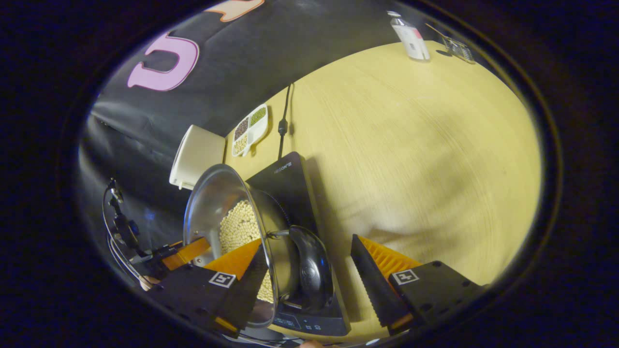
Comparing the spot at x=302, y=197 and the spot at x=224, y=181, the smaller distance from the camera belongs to the spot at x=302, y=197.
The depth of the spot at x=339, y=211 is 0.218 m.
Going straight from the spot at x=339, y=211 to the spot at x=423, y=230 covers 0.124 m.
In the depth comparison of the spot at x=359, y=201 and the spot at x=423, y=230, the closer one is the spot at x=423, y=230.
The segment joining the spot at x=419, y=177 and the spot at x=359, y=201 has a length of 0.093 m.
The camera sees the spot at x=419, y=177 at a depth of 0.167 m.
